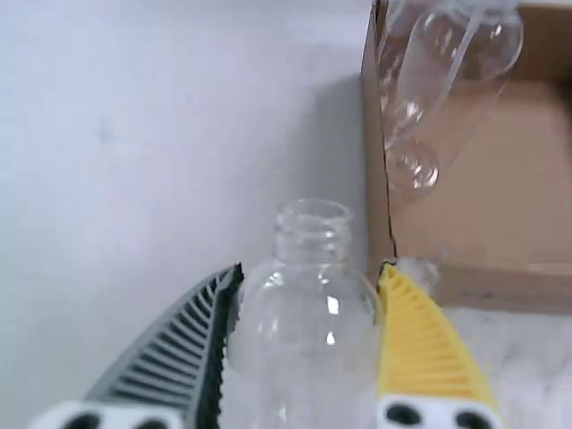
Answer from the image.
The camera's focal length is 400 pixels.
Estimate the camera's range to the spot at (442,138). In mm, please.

Approximately 234 mm.

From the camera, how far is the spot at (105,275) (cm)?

Looks like 20.3 cm.

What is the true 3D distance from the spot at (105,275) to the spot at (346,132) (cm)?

15.3 cm or so.

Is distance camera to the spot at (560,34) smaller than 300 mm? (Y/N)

Y

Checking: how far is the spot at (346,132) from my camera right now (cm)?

Approximately 23.8 cm.

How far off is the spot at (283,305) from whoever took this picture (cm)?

The depth is 11.4 cm.

